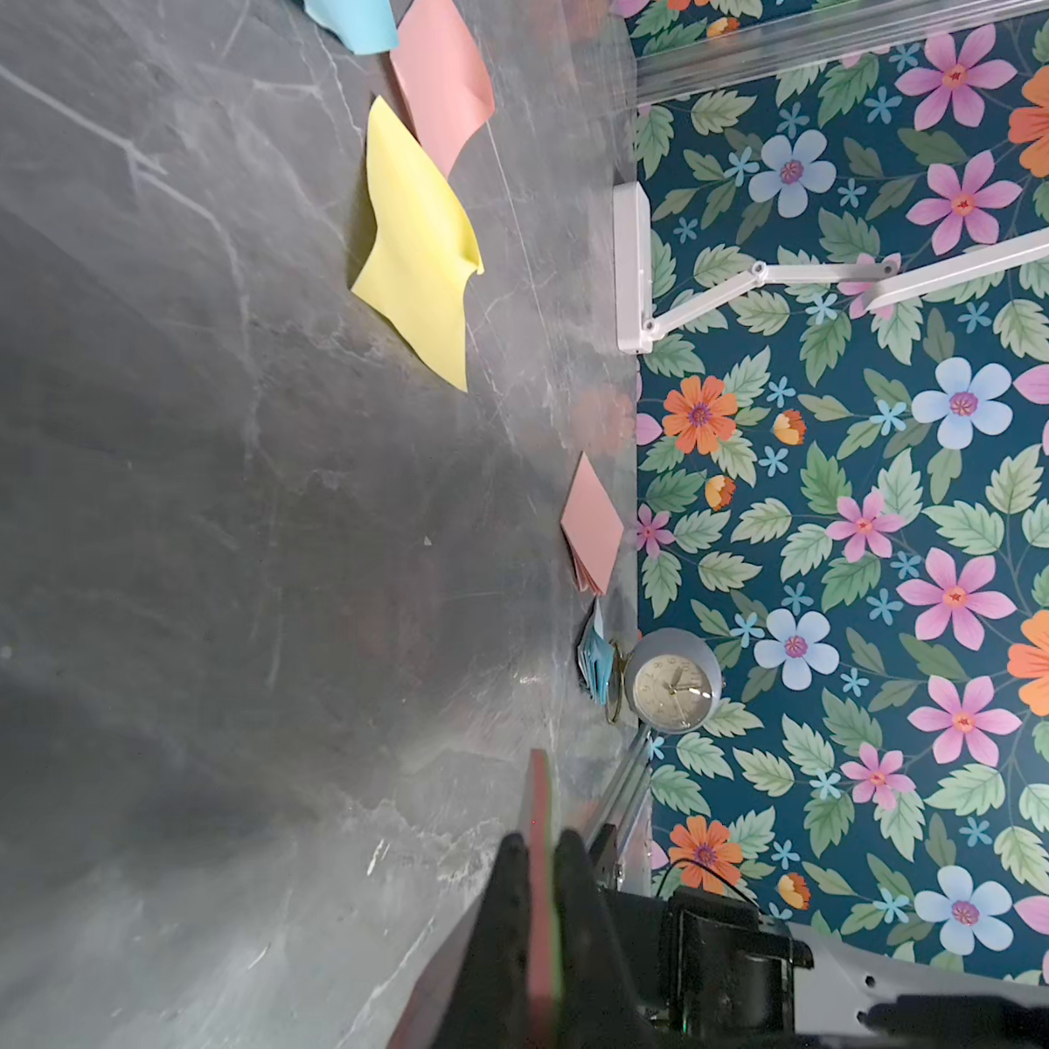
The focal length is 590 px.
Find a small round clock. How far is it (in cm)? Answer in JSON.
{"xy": [670, 679], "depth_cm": 52.7}
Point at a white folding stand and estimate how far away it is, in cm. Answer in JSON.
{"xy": [642, 329], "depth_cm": 57.0}
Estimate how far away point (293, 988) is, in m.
0.176
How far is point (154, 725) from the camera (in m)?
0.135
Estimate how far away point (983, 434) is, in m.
0.610
